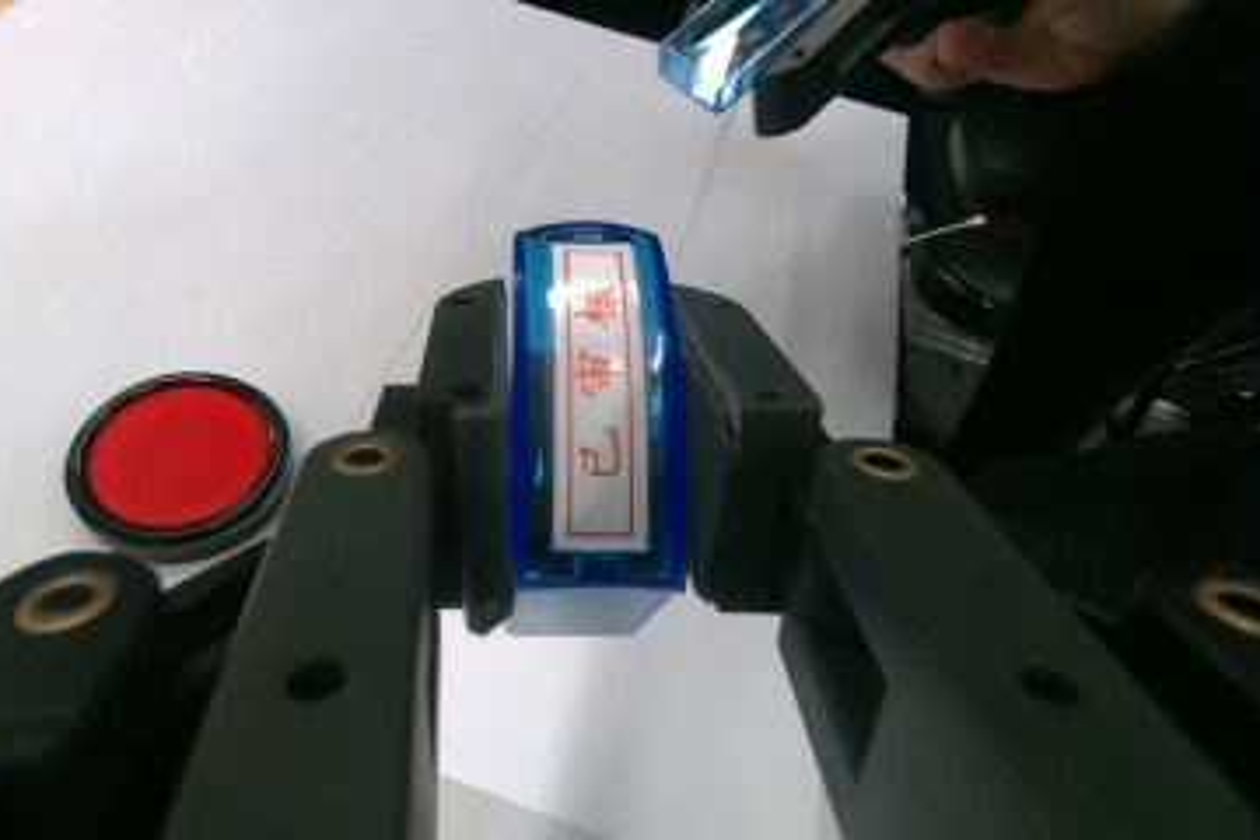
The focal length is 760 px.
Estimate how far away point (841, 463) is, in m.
0.08
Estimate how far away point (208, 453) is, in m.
0.25
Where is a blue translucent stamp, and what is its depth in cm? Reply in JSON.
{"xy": [596, 355], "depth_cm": 10.1}
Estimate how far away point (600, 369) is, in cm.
10.1
